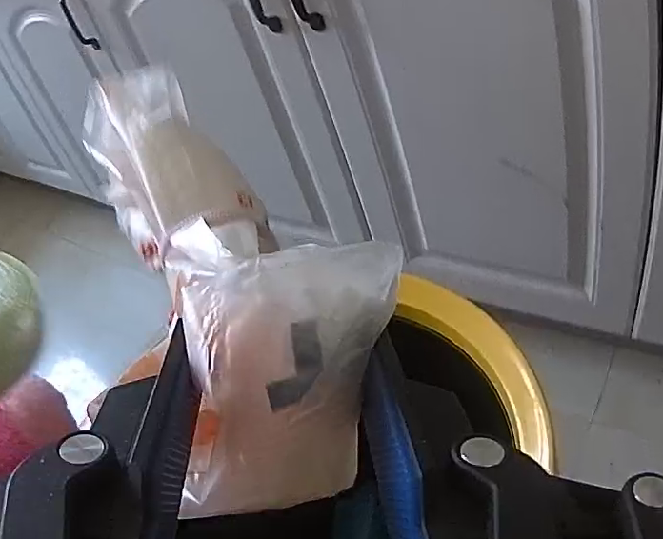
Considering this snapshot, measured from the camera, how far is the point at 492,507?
7.3 centimetres

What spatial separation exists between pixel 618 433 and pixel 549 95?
47.3 cm

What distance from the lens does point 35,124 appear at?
1.23m

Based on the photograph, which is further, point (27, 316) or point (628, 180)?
point (628, 180)

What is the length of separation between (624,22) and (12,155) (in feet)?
5.19

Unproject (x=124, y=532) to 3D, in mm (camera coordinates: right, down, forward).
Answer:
(-27, 37, 71)

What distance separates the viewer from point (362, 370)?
0.383ft

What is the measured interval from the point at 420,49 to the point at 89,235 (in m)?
1.13

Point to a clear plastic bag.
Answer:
(293, 313)

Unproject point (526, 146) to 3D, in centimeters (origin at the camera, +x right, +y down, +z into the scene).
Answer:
(20.9, -12.6, 58.9)

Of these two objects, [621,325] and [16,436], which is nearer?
[16,436]

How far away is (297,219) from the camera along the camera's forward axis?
939mm

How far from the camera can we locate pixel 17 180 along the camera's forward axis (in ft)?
5.77

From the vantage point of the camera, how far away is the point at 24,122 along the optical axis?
4.133 feet

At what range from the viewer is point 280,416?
115 millimetres

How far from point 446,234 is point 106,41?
60.3 cm

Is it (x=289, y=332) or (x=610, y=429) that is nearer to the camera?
(x=289, y=332)

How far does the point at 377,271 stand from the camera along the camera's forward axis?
120mm
